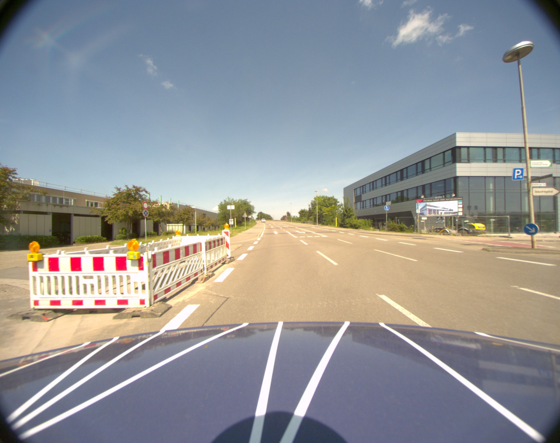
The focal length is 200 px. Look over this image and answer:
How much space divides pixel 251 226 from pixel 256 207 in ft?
109

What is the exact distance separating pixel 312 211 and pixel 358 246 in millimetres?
45633

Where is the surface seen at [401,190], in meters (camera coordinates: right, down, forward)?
(24.47, -6.78, 40.10)

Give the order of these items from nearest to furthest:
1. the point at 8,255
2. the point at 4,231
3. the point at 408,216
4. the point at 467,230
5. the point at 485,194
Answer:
the point at 8,255
the point at 4,231
the point at 467,230
the point at 485,194
the point at 408,216

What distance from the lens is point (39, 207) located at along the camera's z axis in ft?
52.2

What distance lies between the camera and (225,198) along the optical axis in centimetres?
4837

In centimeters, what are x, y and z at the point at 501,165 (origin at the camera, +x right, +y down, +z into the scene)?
(3211, -841, 2867)

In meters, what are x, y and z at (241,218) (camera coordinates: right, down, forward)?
(-9.68, -1.32, 47.82)

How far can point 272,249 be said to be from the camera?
1173cm

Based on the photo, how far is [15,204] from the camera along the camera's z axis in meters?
13.3

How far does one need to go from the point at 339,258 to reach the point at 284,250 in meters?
3.69

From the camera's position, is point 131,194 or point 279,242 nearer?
point 279,242

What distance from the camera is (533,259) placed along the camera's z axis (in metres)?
7.90

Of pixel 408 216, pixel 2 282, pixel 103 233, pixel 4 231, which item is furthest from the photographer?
pixel 408 216

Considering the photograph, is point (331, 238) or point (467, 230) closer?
point (331, 238)

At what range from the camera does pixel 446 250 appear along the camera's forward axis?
35.4ft

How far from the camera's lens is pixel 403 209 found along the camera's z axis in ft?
130

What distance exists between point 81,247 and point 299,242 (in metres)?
18.5

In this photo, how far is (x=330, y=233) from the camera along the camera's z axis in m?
24.8

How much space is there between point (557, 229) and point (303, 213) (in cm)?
5683

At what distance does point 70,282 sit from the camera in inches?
135

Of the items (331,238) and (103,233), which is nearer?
(331,238)

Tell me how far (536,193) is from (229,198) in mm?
42653
